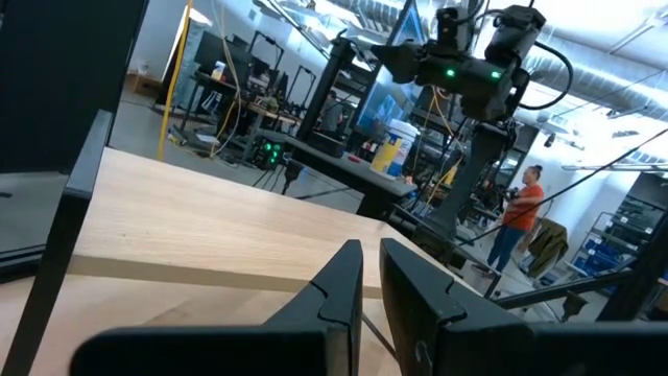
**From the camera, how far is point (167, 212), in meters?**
0.247m

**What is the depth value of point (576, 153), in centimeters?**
426.4cm

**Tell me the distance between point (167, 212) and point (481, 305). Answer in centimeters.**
23.9cm

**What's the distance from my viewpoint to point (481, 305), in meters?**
0.063m

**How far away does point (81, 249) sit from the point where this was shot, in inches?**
6.6in

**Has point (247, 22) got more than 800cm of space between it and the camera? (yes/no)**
no

